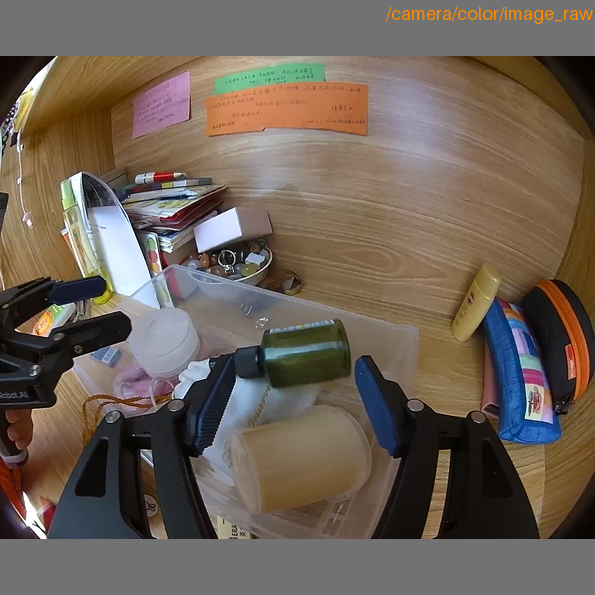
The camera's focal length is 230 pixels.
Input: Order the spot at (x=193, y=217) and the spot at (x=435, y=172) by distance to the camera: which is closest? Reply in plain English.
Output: Between the spot at (x=193, y=217) and the spot at (x=435, y=172), the one closer to the camera is the spot at (x=435, y=172).
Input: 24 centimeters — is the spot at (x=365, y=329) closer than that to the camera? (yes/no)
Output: Yes
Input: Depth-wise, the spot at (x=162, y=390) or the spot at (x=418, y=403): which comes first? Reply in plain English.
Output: The nearer to the camera, of the spot at (x=162, y=390) and the spot at (x=418, y=403), is the spot at (x=418, y=403).
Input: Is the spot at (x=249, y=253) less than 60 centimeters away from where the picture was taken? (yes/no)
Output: Yes
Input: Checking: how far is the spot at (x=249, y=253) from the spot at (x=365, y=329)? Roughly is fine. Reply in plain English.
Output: Straight-line distance, the spot at (x=249, y=253) to the spot at (x=365, y=329): 17 centimeters.
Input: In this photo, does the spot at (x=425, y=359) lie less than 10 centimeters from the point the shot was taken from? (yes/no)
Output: No
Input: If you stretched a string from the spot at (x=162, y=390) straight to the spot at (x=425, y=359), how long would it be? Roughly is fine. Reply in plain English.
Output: From the spot at (x=162, y=390) to the spot at (x=425, y=359) it is 27 centimeters.
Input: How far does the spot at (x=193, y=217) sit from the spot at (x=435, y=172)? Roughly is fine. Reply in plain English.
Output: Taking depth into account, the spot at (x=435, y=172) and the spot at (x=193, y=217) are 28 centimeters apart.
